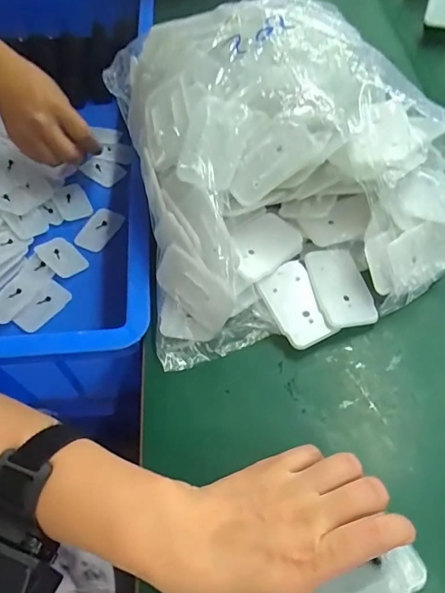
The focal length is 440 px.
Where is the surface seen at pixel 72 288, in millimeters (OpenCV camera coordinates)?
(-185, -8, 541)

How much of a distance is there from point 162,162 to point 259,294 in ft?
0.411

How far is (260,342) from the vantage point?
1.120 ft

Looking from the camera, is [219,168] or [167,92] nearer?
[219,168]

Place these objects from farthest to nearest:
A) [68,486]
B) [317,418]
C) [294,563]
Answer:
[317,418], [68,486], [294,563]

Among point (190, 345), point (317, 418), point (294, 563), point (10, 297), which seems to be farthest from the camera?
point (10, 297)

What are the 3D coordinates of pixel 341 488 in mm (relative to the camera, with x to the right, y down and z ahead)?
(65, 106, 233)

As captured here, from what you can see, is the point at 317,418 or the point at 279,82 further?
the point at 279,82

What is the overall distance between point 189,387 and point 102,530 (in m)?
0.128

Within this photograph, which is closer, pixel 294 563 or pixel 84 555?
pixel 294 563

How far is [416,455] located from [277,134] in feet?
0.787

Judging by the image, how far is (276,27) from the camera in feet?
1.187

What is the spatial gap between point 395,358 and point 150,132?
25.2 cm

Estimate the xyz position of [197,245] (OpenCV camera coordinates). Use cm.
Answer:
(-1.9, -3.6, 33.2)

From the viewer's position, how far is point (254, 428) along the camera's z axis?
312 millimetres

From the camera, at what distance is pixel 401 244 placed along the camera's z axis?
33.5 centimetres

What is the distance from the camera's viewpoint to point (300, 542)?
21.4 cm

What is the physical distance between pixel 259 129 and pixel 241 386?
0.185 metres

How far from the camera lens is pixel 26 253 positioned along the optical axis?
1.817 ft

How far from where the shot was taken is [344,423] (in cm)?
30.6

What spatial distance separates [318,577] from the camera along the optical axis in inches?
8.18

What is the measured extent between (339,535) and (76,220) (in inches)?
19.77

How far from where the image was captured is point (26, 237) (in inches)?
22.22
